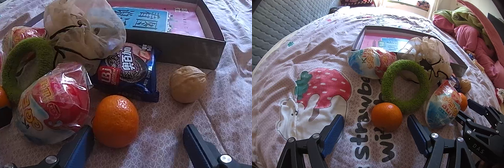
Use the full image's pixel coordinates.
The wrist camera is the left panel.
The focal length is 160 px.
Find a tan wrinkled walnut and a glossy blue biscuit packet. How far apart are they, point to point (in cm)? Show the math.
Tan wrinkled walnut: at (187, 84), depth ≈ 12.7 cm
Glossy blue biscuit packet: at (129, 70), depth ≈ 13.5 cm
Difference across the image ≈ 5.0 cm
Depth difference = 13.5 - 12.7 = 0.8 cm
Straight-line distance = √(difference across the image² + depth difference²) = √(5.0² + 0.8²) = 5.1 cm
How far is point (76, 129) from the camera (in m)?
0.106
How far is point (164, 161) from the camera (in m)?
0.106
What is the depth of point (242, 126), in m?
0.119
